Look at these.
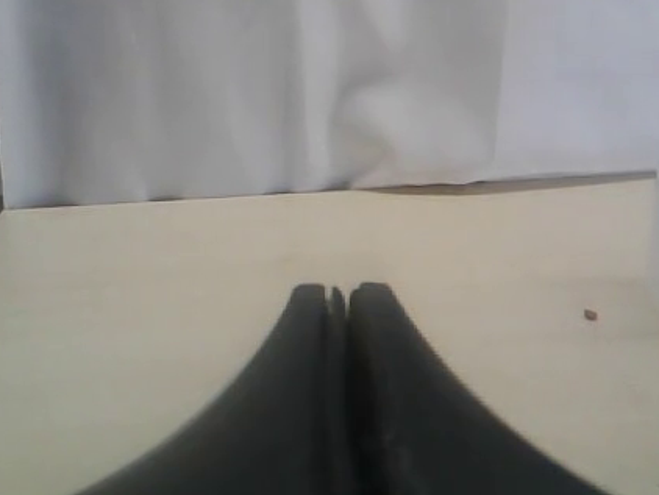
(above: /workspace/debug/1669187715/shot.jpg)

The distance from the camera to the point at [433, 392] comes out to 8.5 centimetres.
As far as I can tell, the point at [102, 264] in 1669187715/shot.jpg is 62.7 centimetres from the camera.
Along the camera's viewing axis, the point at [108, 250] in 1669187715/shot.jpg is 64.8 centimetres out.
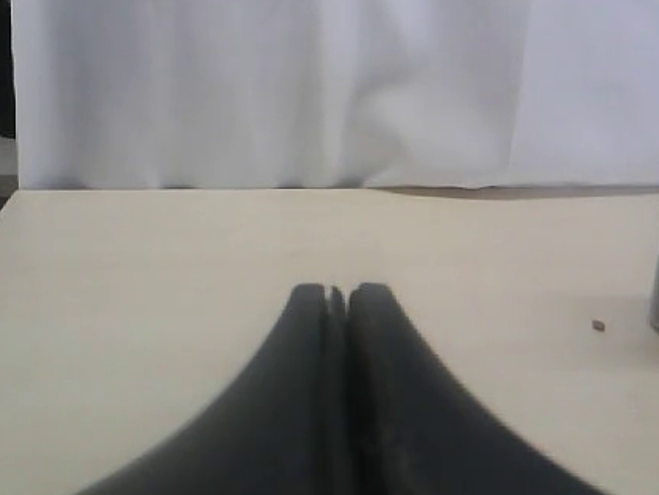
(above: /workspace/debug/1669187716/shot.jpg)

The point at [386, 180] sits 75.1 centimetres from the camera.
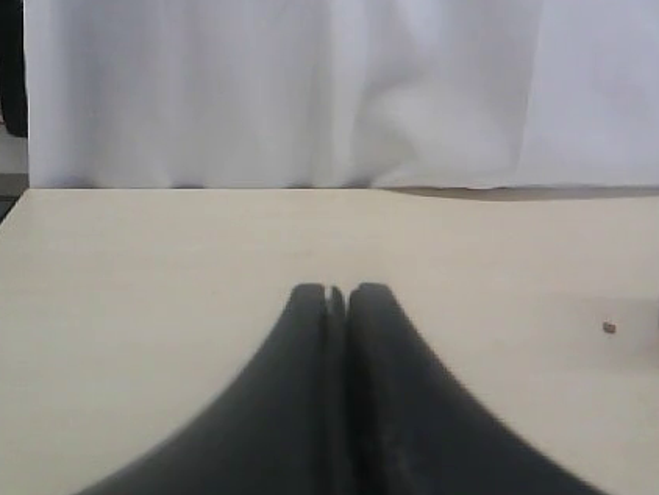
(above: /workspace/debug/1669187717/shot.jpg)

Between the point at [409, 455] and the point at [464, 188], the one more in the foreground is the point at [409, 455].
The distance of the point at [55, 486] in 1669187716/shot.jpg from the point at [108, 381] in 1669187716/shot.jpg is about 8.5 centimetres.
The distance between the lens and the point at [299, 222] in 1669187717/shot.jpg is 69.3 centimetres.
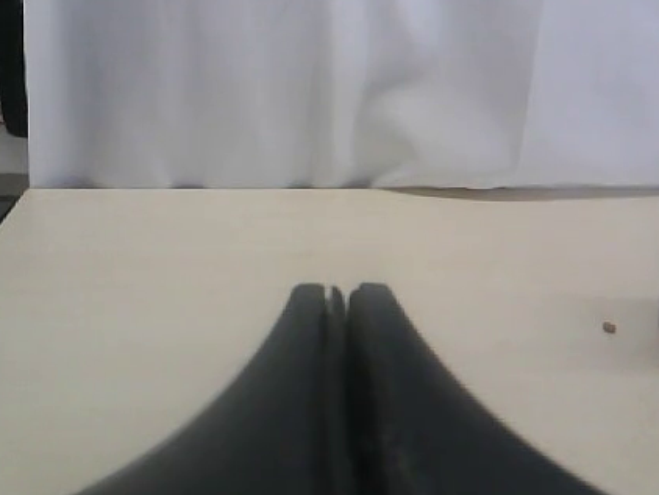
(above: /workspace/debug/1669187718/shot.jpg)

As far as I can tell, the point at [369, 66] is 68.7 centimetres from the camera.
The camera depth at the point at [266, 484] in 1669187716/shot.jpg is 6.5 centimetres.
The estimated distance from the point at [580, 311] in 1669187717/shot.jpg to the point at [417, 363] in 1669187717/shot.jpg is 50.9 centimetres.
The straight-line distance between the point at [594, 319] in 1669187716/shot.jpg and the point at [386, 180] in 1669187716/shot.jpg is 26.2 centimetres.
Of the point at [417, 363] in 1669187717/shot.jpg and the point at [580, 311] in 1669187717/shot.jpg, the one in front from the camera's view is the point at [417, 363] in 1669187717/shot.jpg.
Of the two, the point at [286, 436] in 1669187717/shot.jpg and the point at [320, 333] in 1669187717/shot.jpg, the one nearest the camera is the point at [286, 436] in 1669187717/shot.jpg.
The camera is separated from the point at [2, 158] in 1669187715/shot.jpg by 70.8 centimetres.
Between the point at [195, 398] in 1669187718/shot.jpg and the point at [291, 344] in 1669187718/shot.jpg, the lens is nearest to the point at [291, 344] in 1669187718/shot.jpg.
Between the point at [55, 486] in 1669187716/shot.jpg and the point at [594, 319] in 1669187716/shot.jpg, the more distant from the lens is the point at [594, 319] in 1669187716/shot.jpg.
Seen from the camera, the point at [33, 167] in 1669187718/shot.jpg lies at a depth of 75.5 centimetres.
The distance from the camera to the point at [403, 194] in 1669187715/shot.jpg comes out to 71.7 centimetres.
